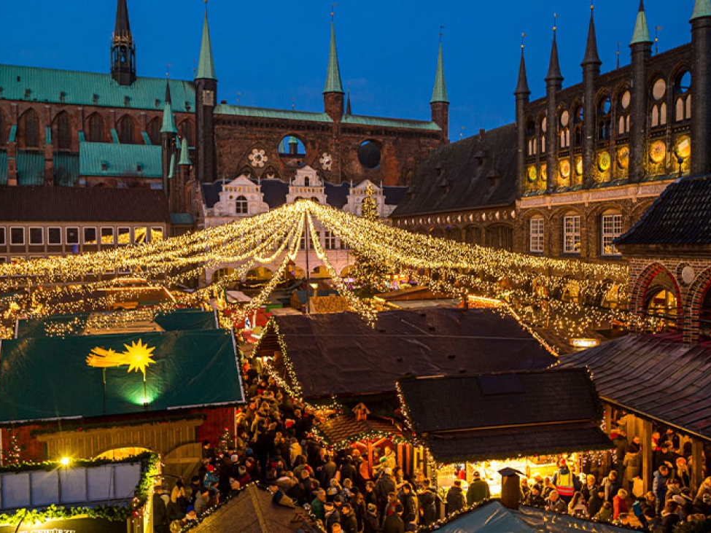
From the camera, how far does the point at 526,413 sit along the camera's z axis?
40.0ft

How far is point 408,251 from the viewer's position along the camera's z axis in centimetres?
3558

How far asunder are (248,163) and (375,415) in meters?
49.9

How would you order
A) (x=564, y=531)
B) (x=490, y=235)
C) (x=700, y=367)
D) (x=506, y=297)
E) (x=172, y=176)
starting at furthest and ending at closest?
(x=172, y=176), (x=490, y=235), (x=506, y=297), (x=700, y=367), (x=564, y=531)

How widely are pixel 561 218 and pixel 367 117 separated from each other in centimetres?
3624

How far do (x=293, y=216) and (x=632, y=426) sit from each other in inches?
1141

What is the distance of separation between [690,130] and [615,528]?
84.2ft

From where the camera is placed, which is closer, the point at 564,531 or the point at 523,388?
the point at 564,531

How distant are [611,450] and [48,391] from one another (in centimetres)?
1215

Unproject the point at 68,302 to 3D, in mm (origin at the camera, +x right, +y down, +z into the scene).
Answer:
(-11944, 1520, 25922)

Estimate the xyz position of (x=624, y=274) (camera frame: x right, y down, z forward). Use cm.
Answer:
(1296, 39, 3010)

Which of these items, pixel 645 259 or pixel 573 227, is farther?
pixel 573 227

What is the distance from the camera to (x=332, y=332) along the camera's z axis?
638 inches

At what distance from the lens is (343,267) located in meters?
57.5

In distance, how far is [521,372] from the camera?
1275 cm

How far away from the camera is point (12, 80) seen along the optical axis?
6625 cm

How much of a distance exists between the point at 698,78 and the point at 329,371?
2221 centimetres

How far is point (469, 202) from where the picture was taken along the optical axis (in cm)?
4564

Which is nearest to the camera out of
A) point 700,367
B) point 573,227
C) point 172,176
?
point 700,367

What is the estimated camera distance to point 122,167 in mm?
64873

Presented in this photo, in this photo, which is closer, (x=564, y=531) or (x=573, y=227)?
(x=564, y=531)

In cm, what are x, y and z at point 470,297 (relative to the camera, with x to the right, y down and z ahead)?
(584, 159, 3162)

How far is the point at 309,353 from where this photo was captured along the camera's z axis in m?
15.4
